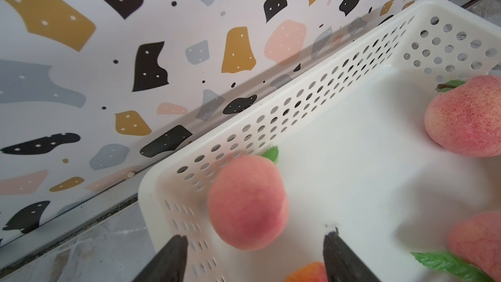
Operator: How much should the claw move across and up or down to aim at the basket seen at 313,90, in inches? No need to be exact.
Robot: 2 to the right, then 1 up
Operator: Tell me the distance from the viewpoint to the blurred peach seen at 249,201. In inches, please. No need to be exact. Just the number.
Robot: 6
Operator: How much distance separates the camera from the basket seen at 313,90, in inches? No need to be exact. Just the number.
Robot: 8
